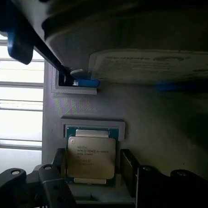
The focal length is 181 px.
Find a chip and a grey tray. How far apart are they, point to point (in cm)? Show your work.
Chip: pixel (90, 156), depth ~ 15.2 cm
Grey tray: pixel (170, 123), depth ~ 16.4 cm
Gap in the image plane ~ 7.9 cm
Depth gap = 16.4 - 15.2 = 1.2 cm
Total distance = sqrt(gap in the image plane**2 + depth gap**2) = sqrt(7.9**2 + 1.2**2) = 8.0 cm
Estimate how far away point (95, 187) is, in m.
0.169
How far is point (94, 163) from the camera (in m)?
0.152
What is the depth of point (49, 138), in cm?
16.7
